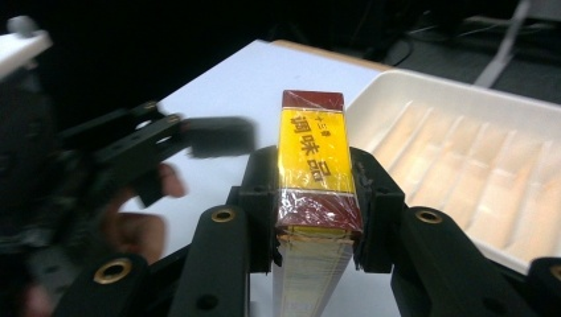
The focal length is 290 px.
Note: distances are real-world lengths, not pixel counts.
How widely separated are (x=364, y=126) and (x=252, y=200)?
290 mm

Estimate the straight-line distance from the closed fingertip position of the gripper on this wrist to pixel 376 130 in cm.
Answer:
26.4

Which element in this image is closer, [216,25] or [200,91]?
[200,91]

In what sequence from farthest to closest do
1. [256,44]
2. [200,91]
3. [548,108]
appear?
1. [256,44]
2. [200,91]
3. [548,108]

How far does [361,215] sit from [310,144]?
0.024 metres

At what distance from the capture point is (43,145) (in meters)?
0.129

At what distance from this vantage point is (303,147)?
8.3cm

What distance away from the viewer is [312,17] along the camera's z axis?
5.159ft

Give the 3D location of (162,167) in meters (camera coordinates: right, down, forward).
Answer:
(-0.066, 0.005, 0.161)

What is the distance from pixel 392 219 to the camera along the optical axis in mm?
74

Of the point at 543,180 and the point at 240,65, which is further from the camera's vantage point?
the point at 240,65

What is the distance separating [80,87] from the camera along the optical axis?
89.6cm

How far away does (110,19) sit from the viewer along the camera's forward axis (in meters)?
0.890

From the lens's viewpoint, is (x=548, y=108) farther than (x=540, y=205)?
No

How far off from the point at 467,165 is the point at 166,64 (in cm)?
109.3

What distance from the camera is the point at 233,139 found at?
167 millimetres

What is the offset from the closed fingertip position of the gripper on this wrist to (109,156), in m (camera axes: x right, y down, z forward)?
(-0.092, -0.007, 0.026)

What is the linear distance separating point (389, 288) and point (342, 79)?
34.8cm

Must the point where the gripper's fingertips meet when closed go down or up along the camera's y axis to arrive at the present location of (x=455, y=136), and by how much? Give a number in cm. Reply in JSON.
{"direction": "up", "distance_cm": 2.9}

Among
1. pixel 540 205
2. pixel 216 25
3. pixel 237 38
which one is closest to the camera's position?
pixel 540 205

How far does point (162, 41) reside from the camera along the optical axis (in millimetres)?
1056

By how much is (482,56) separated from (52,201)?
202.9 cm

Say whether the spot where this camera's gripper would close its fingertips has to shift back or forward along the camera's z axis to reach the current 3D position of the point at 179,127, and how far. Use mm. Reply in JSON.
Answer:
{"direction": "forward", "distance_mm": 50}

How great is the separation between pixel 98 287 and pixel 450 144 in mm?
324

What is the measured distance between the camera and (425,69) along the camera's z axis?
1.608 metres

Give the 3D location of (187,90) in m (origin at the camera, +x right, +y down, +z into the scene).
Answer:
(-0.176, -0.129, 0.546)

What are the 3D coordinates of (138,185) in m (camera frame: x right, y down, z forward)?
(-0.077, 0.015, 0.156)
